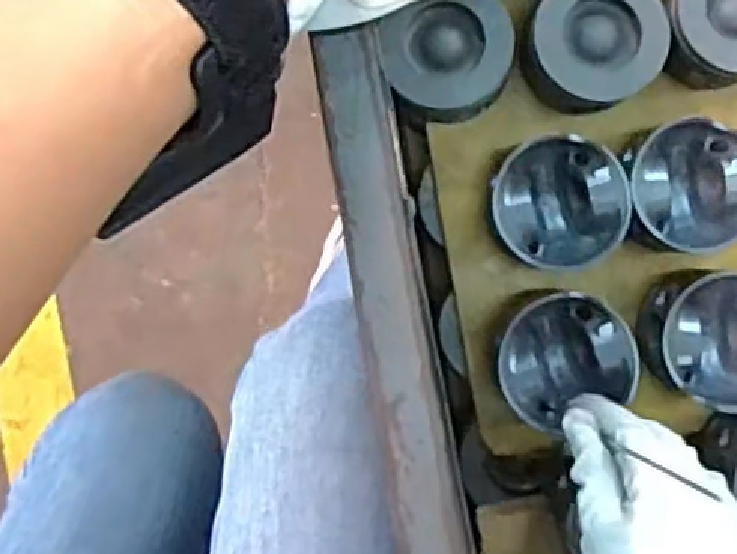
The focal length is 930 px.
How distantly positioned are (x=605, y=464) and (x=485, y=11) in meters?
0.288

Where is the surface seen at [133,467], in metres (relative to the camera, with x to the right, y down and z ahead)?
(-0.142, 0.114, 0.607)

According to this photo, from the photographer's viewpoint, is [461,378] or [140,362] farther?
[140,362]

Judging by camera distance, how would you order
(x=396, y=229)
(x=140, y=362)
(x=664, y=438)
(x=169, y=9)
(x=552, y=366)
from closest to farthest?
(x=169, y=9), (x=396, y=229), (x=664, y=438), (x=552, y=366), (x=140, y=362)

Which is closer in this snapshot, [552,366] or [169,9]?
[169,9]

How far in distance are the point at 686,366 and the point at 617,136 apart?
0.169 metres

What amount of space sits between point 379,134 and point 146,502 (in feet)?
1.254

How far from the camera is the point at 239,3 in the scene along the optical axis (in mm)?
229

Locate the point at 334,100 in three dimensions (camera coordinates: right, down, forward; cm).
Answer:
(-1.0, -5.6, 29.0)

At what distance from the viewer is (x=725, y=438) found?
0.623m

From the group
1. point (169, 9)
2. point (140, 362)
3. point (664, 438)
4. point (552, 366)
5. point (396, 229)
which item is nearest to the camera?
point (169, 9)

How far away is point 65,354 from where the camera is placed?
3.207 ft

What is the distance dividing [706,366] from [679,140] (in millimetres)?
156

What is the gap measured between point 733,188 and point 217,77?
1.478ft

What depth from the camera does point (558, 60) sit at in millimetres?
587

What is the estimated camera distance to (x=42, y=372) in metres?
0.977

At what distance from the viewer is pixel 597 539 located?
47.1 centimetres

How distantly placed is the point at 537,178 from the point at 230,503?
30.0 centimetres

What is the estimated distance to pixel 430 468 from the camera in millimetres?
295

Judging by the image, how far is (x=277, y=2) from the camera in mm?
240

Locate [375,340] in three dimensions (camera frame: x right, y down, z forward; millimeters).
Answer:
(3, 19, 294)

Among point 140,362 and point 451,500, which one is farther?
point 140,362

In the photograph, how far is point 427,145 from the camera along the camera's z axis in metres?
0.658
